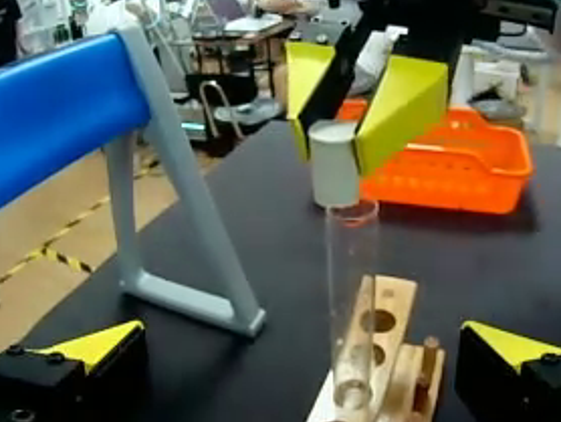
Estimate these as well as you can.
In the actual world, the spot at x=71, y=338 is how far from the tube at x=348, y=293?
13.2 in
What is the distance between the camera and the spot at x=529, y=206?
19.6 in
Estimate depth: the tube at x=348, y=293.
6.8 in
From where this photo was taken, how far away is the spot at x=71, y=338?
15.2 in
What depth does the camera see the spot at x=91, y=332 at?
15.5 in
